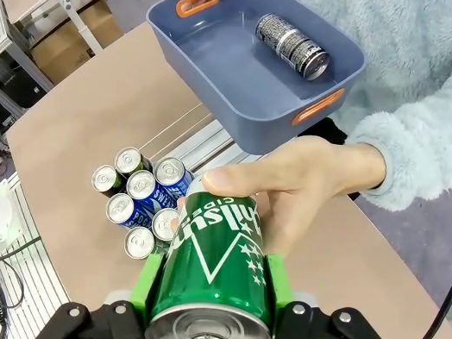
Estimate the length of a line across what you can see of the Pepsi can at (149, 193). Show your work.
Real span ≈ 4.6 cm
Opposite edges: (140, 203), (160, 184)
Apparent span = √((160 - 140)² + (203 - 184)²) = 28 px
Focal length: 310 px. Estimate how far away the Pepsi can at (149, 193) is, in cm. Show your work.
Distance = focal length · real span / apparent span = 310 · 4.6 / 28 = 50.9 cm
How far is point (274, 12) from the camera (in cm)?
43.0
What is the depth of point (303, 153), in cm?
21.3
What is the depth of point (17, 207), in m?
0.88
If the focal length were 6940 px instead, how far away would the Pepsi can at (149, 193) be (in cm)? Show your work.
Distance = focal length · real span / apparent span = 6940 · 4.6 / 28 = 1140.1 cm
